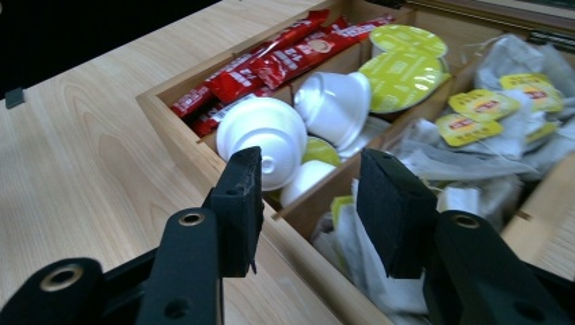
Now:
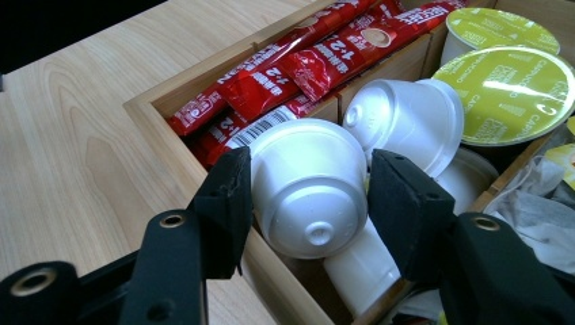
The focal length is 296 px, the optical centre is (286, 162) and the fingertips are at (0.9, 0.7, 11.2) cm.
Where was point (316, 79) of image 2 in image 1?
[274, 74]
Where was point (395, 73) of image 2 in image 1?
[333, 69]
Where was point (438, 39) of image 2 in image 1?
[368, 46]
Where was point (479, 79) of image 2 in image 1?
[384, 70]
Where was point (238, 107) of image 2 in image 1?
[219, 95]
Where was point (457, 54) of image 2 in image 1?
[375, 55]
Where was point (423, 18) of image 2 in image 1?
[357, 32]
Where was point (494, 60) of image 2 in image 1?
[395, 58]
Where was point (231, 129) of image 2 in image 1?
[215, 111]
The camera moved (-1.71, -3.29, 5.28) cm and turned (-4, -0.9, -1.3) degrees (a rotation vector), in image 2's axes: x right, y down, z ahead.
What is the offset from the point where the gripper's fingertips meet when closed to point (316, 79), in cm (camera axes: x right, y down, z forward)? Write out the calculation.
Match in image 1: (274, 74)
Lens distortion: small
Corrected for the turn = (274, 74) rotated by (4, 0.9, 1.3) degrees = (281, 51)
Parallax in x = 281 − 316 = -35 px
Pixels from centre = 281 − 286 = -5 px
Depth = (focal length × move right − pixels from centre × move ahead) / parallax = (296 × (-1.71) − (-5) × 5.28) / (-35) = (-506.16 − (-26.4)) / (-35) = -479.76 / (-35) = 13.7 cm
Right of the camera = (x − centre x) × depth / focal length = (316 − 286) × 13.7 / 296 = 1.4 cm
Down from the camera = (y − centre y) × depth / focal length = (79 − 162) × 13.7 / 296 = -3.8 cm
From the fingertips = (right, down, depth) − fingertips = (1.4, -3.8, 13.7) − (0.9, 0.7, 11.2) = (0.5, -4.5, 2.5) cm
Would the fingertips close on that exact spot? no
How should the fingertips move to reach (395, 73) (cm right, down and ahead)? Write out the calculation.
Match in image 1: (333, 69)
Lens distortion: small
Corrected for the turn = (333, 69) rotated by (4, 0.9, 1.3) degrees = (341, 47)
Parallax in x = 341 − 395 = -54 px
Pixels from centre = 341 − 286 = 55 px
Depth = (focal length × move right − pixels from centre × move ahead) / parallax = (296 × (-1.71) − 55 × 5.28) / (-54) = (-506.16 − 290.4) / (-54) = -796.56 / (-54) = 14.8 cm
Right of the camera = (x − centre x) × depth / focal length = (395 − 286) × 14.8 / 296 = 5.5 cm
Down from the camera = (y − centre y) × depth / focal length = (73 − 162) × 14.8 / 296 = -4.5 cm
From the fingertips = (right, down, depth) − fingertips = (5.5, -4.5, 14.8) − (0.9, 0.7, 11.2) = (4.6, -5.2, 3.6) cm
Would the fingertips close on that exact spot? no
